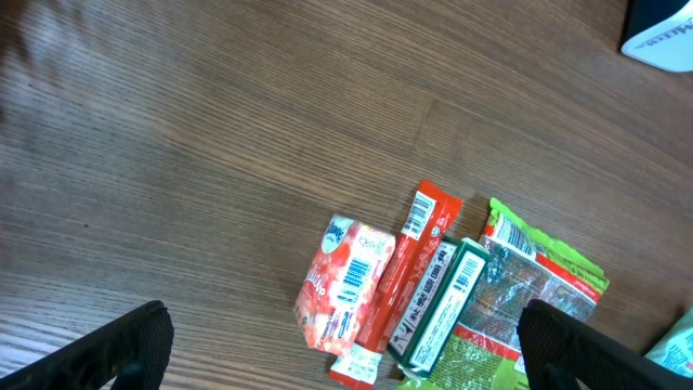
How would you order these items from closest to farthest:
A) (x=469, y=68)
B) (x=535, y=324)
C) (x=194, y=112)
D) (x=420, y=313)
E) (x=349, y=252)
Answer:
(x=535, y=324)
(x=349, y=252)
(x=194, y=112)
(x=420, y=313)
(x=469, y=68)

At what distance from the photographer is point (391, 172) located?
0.25 meters

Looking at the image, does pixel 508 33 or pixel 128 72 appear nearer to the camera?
pixel 128 72

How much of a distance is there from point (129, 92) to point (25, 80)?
5.0 cm

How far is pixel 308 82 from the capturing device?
0.23 meters

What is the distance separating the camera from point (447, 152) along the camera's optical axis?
0.863 ft

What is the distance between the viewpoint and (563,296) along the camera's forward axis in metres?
0.28

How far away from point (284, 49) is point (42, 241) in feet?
0.59

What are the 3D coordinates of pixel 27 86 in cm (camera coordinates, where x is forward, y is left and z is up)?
(19.0, 17.5, 6.0)

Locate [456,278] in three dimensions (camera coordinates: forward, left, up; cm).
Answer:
(23.1, -7.2, -5.5)

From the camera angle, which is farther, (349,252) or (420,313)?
(420,313)

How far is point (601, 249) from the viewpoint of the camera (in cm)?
31.0

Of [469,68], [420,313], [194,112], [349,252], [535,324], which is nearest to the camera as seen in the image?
[535,324]

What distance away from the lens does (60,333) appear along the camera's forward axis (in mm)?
201

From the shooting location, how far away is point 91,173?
201 millimetres

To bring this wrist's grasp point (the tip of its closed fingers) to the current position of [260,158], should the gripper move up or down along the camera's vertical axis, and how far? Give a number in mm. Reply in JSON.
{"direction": "up", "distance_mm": 58}

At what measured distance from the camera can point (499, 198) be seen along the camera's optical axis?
10.93 inches

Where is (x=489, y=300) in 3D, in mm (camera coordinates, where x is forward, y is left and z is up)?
(256, -104, -77)

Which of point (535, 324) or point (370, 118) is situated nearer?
point (535, 324)

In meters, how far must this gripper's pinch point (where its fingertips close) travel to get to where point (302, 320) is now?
0.12

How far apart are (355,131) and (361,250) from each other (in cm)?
9.0

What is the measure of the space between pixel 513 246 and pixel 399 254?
0.280ft

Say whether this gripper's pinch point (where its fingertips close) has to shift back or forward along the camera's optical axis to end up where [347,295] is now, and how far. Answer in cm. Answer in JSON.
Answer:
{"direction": "forward", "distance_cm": 9.6}

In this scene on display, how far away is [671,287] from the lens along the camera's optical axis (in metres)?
0.34

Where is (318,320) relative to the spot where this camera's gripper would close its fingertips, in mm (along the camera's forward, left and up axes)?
(94, 14, -33)

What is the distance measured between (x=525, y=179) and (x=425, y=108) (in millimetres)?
105

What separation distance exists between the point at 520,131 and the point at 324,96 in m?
0.16
